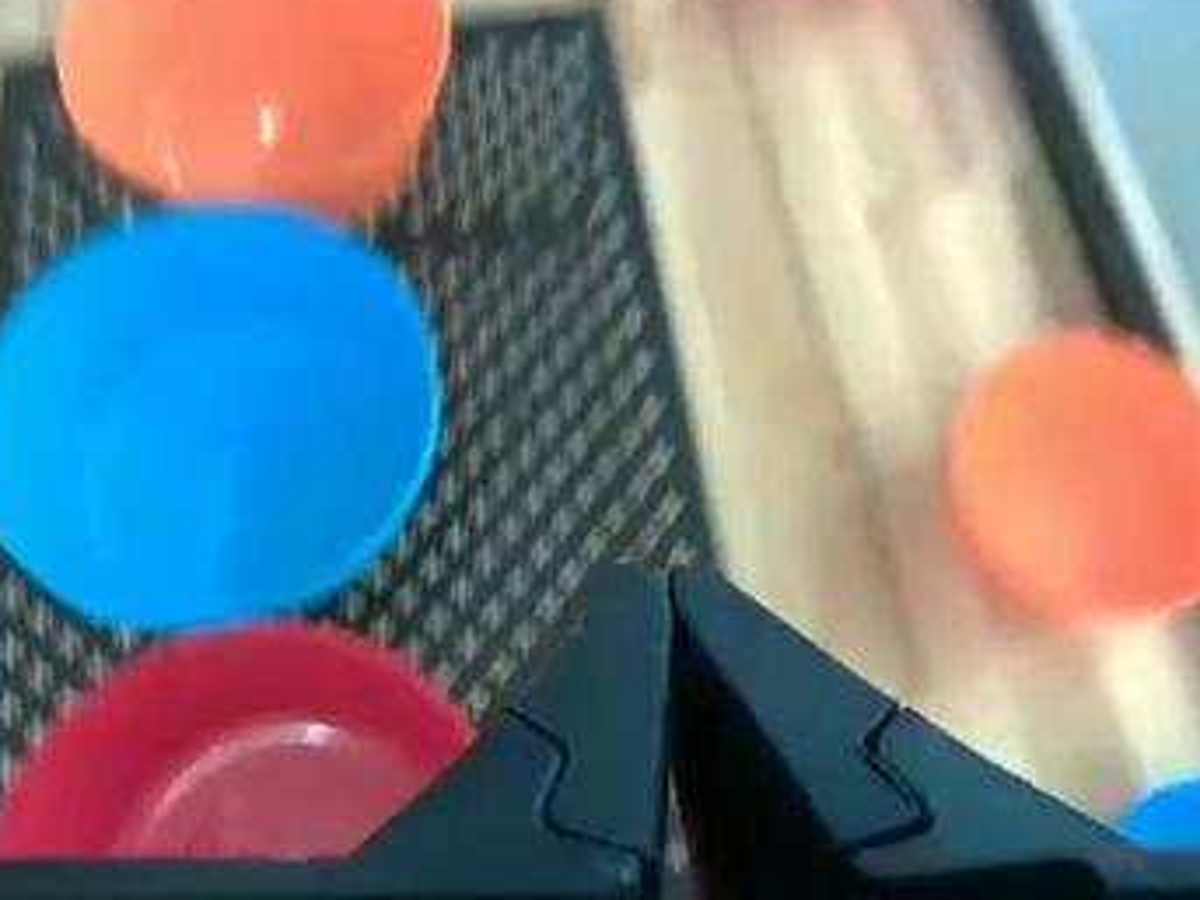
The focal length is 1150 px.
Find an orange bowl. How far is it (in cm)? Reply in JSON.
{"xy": [257, 5], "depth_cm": 38.2}
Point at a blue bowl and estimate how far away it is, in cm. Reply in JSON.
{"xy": [211, 379], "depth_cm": 33.9}
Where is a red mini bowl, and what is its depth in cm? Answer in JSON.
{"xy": [257, 740], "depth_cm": 29.2}
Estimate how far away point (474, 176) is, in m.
0.391
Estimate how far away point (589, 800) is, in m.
0.064
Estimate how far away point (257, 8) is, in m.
0.383
